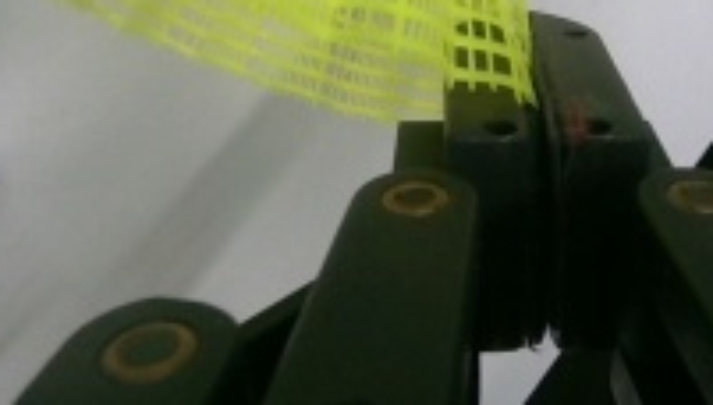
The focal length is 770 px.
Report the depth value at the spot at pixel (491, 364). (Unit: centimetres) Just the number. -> 18.0
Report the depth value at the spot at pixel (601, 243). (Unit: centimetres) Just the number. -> 8.7
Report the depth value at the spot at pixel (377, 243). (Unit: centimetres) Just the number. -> 7.4
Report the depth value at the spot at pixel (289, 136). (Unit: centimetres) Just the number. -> 16.6
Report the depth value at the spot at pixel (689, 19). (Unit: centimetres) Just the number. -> 17.4
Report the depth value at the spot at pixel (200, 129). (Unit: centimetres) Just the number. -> 16.3
